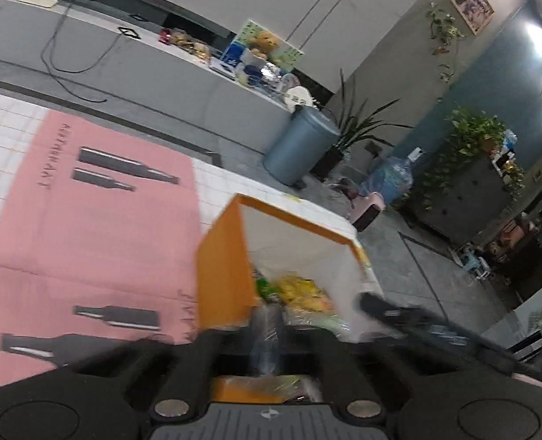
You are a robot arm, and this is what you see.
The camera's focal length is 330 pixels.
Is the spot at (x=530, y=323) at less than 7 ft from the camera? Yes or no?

No

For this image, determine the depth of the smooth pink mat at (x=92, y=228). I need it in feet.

1.2 ft

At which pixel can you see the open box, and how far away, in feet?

(x=223, y=272), 1.1 ft

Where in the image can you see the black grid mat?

No black grid mat in this image

